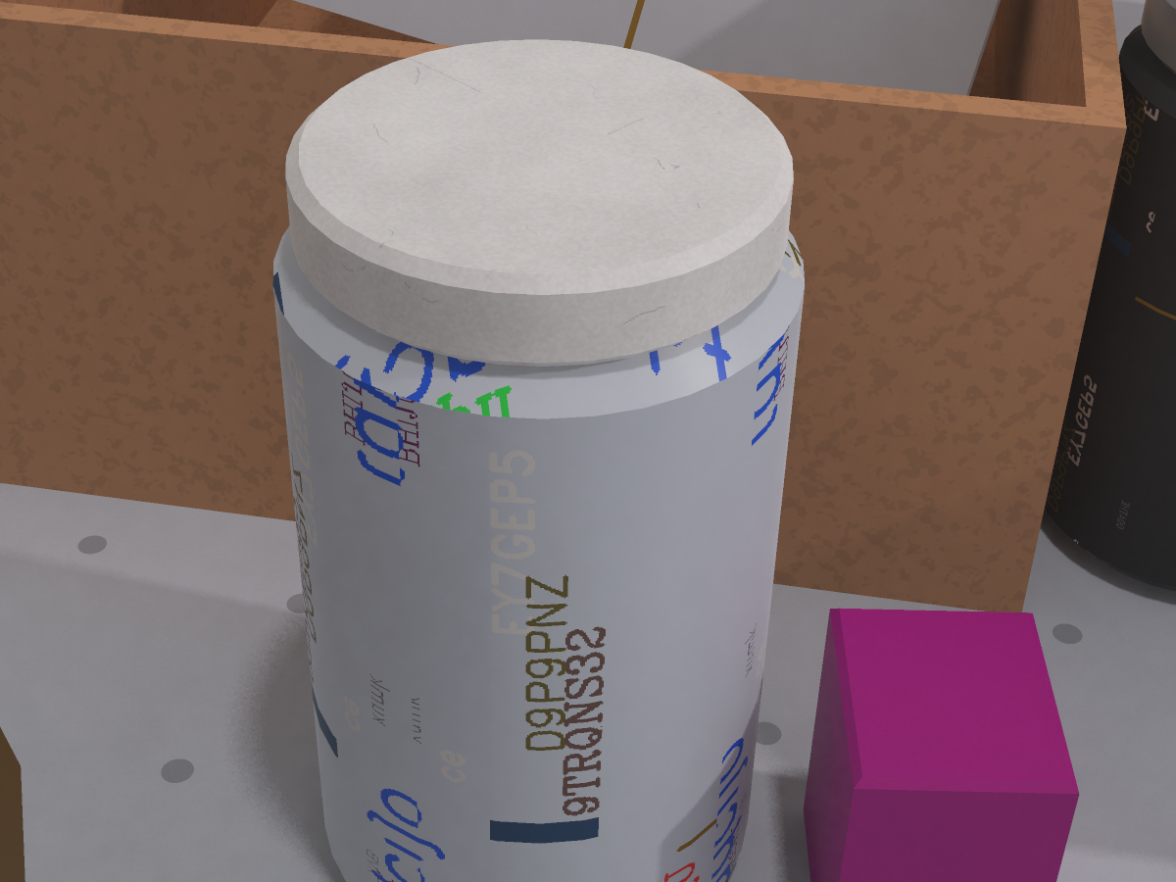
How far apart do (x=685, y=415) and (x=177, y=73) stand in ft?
0.516

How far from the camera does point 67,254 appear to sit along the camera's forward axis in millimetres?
401

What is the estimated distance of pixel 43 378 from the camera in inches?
16.66

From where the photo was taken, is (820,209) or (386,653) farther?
(820,209)

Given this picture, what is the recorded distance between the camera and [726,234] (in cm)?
25.9

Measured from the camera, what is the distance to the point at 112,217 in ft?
1.290

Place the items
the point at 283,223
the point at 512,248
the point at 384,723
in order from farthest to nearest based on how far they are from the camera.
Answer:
the point at 283,223 > the point at 384,723 > the point at 512,248

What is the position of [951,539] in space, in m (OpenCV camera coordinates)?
(0.078, 0.021, 0.406)

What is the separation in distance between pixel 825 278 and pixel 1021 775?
11.3 centimetres

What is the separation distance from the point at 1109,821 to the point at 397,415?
184 mm

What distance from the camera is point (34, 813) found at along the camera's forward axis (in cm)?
36.5

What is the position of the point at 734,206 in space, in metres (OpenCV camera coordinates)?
(0.021, -0.033, 0.264)

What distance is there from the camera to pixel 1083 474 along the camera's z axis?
0.417m

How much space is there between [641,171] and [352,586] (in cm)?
7.8

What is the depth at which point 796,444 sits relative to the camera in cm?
39.8

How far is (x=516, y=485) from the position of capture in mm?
265

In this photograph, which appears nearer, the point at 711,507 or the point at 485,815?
the point at 711,507
